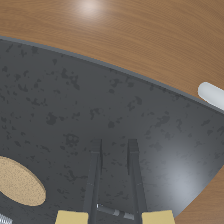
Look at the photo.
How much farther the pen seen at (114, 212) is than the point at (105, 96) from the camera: 5 cm.
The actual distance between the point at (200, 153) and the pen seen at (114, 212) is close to 12 cm.
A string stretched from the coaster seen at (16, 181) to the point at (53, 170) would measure 6 cm.
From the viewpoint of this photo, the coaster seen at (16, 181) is 15 cm away.
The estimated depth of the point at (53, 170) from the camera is 15 cm.
